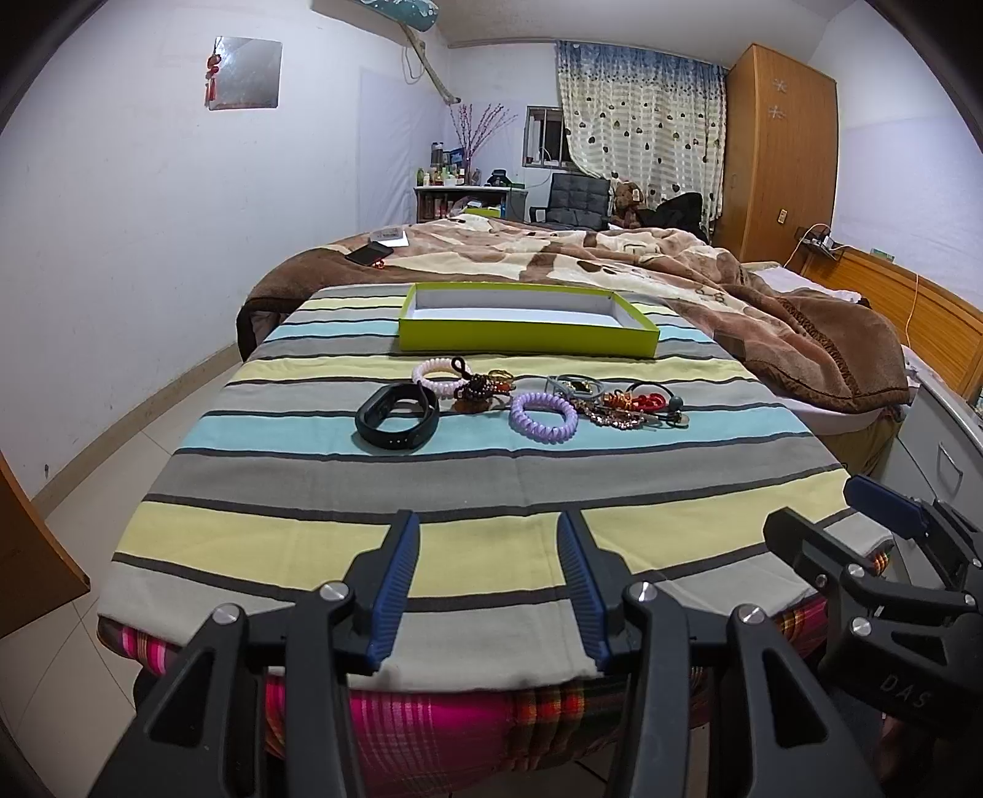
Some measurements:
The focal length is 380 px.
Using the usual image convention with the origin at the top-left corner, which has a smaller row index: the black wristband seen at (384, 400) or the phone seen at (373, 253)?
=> the phone
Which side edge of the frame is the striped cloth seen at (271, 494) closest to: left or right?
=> left
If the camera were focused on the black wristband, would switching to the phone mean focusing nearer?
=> no
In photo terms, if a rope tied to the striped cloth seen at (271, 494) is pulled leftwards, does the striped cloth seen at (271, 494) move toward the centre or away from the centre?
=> away from the centre
